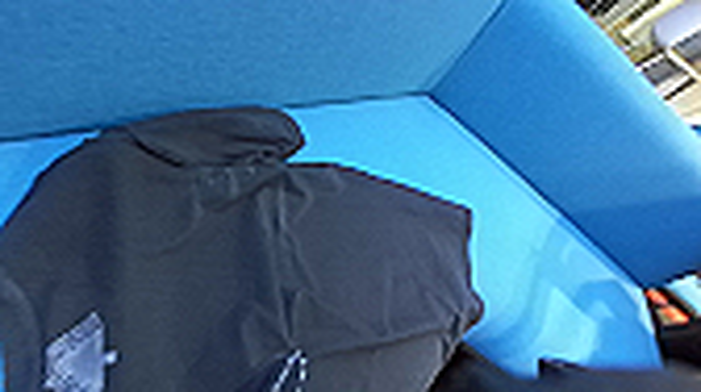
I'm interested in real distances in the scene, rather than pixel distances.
**Question:** Can you estimate how far the spot at [615, 252] is from the spot at [577, 206]? Reply in plain English.
**Answer:** The spot at [577, 206] and the spot at [615, 252] are 18.9 cm apart.

**Question:** So how far is the spot at [640, 335] from the spot at [519, 85]? Reply in plain English.
**Answer:** A straight line from the spot at [640, 335] to the spot at [519, 85] would be 66.7 cm long.

**Question:** Compare the spot at [640, 335] with the spot at [615, 252]: which one is closer to the camera? Reply in plain English.
**Answer:** Of the spot at [615, 252] and the spot at [640, 335], the one nearer the lens is the spot at [640, 335].

**Question:** Say the depth of the spot at [619, 106]. Reply in plain English.
**Answer:** The distance between the camera and the spot at [619, 106] comes out to 83.2 cm.

**Question:** How far is the spot at [694, 206] from the spot at [619, 106]? Reply in plain English.
**Answer:** The direct distance between the spot at [694, 206] and the spot at [619, 106] works out to 33.8 cm.

**Question:** What is the depth value of the spot at [477, 206]? Reply in plain English.
**Answer:** The spot at [477, 206] sits 78.2 cm from the camera.

**Question:** i need the depth for the spot at [519, 85]
Reply in plain English.
**Answer:** Along the camera's viewing axis, the spot at [519, 85] is 86.6 cm out.

**Question:** Looking at this photo, what's the depth of the spot at [694, 206]? Reply in plain English.
**Answer:** The estimated depth of the spot at [694, 206] from the camera is 90.9 cm.

